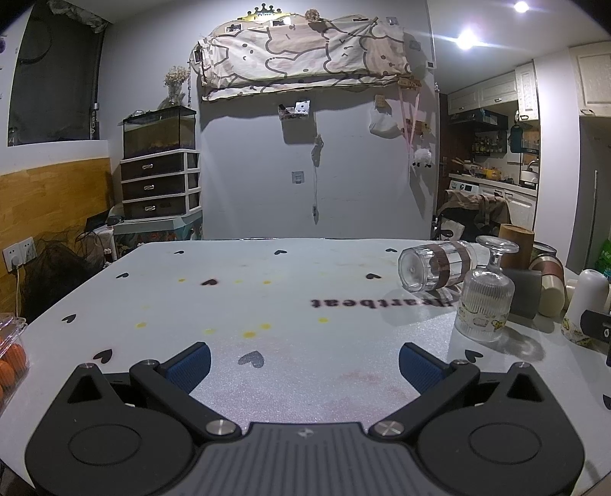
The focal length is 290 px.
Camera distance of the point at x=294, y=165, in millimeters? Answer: about 1162 millimeters
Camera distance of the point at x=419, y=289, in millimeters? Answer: about 403 millimeters
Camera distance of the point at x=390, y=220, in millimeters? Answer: about 1239 millimeters
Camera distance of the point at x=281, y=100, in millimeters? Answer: about 1040 millimeters
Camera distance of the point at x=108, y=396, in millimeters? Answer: about 63 millimeters
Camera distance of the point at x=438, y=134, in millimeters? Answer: about 1082 millimeters
